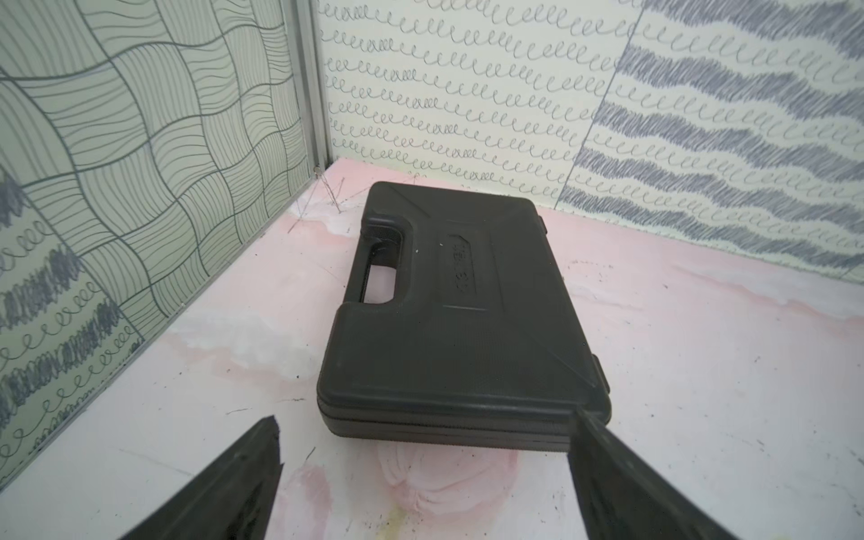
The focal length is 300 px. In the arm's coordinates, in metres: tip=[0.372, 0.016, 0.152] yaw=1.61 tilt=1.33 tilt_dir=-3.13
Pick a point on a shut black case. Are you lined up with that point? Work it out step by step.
Shut black case: at (449, 317)
Where the gripper would land if lowered straight down: (402, 533)
Gap right in the image ≈ 0.023 m
Gap up in the image ≈ 0.100 m
Image right, in the arm's axes = (cos(yaw), sin(yaw)) = (cos(1.61), sin(1.61)) = (-0.039, 0.999)
Image up, in the arm's axes = (-sin(yaw), cos(yaw)) = (-0.999, -0.039)
Move = gap right · image right + gap up · image up = 0.023 · (-0.039, 0.999) + 0.100 · (-0.999, -0.039) = (-0.101, 0.019) m
New position = tip + move = (0.372, 0.016) + (-0.101, 0.019) = (0.271, 0.035) m
Length of the move = √((-0.101)² + 0.019²) = 0.103 m
Lined up (within 0.02 m)? 0.103 ≥ 0.02, so no
